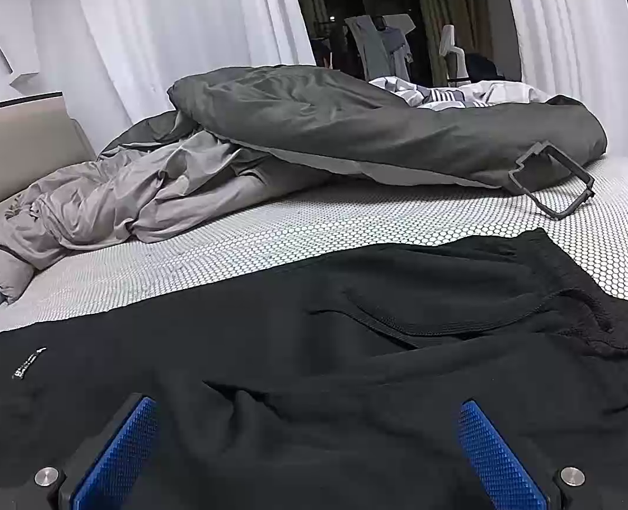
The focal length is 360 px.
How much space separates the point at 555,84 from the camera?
1.628 metres

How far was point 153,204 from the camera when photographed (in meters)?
0.746

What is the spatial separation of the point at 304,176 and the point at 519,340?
61.8cm

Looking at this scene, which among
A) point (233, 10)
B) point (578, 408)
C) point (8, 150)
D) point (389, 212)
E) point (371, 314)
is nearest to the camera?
point (578, 408)

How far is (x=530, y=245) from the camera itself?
32.0cm

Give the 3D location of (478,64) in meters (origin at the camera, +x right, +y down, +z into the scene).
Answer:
(1.373, -1.624, 2.475)

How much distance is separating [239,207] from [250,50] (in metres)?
1.429

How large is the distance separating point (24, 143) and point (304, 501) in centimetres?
187.8

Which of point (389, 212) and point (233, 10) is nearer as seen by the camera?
point (389, 212)

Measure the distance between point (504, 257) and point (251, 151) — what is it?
569 mm

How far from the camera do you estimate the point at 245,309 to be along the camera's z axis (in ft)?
1.176

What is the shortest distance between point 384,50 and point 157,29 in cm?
259.4

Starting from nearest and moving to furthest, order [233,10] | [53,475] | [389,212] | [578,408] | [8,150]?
[53,475] → [578,408] → [389,212] → [8,150] → [233,10]

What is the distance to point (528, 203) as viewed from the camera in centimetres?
49.1

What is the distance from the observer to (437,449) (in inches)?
5.59

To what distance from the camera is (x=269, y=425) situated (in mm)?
171

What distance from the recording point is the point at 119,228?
2.587 ft

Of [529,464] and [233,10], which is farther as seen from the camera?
[233,10]

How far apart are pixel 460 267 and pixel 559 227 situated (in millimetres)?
217

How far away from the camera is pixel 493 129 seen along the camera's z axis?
52.6cm

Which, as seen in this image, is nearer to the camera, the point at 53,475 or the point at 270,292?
the point at 53,475

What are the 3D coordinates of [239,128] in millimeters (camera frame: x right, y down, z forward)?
(-153, -265, 706)

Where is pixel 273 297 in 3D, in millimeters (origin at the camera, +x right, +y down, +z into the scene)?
(-42, 43, 368)
